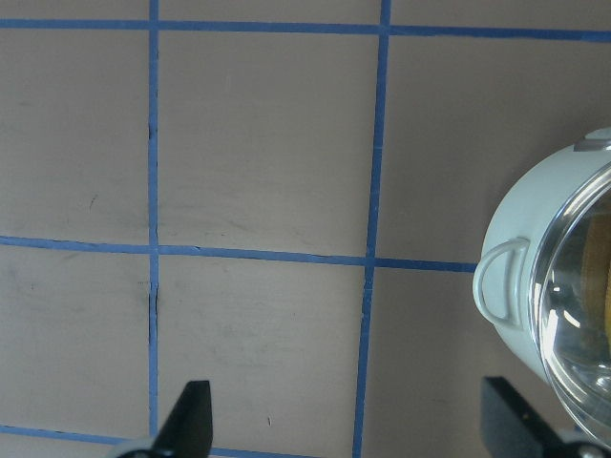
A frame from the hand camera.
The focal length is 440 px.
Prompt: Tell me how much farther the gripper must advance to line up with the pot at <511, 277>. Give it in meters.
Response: 0.192 m.

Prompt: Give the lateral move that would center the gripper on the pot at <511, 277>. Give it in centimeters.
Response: 14.9 cm to the right.

